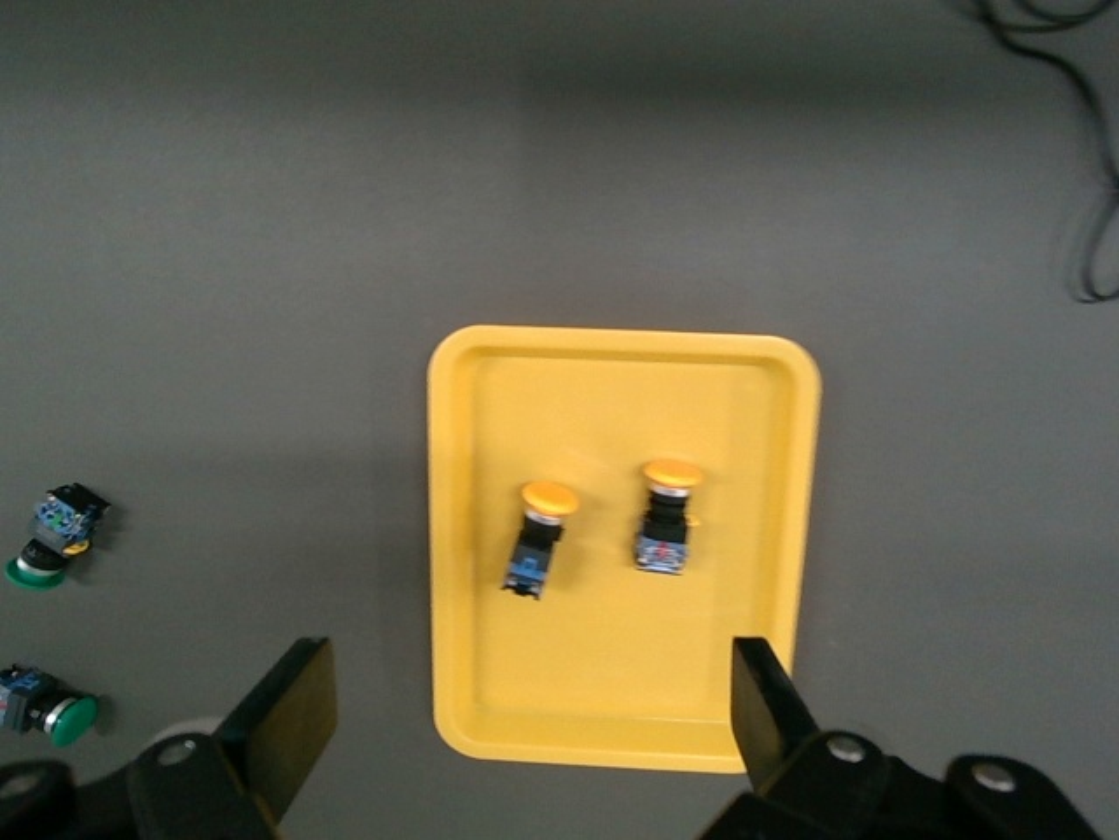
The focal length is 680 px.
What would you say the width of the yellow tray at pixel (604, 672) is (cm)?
26.5

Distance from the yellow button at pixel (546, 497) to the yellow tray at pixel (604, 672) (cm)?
15.9

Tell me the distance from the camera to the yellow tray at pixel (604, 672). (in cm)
53.7

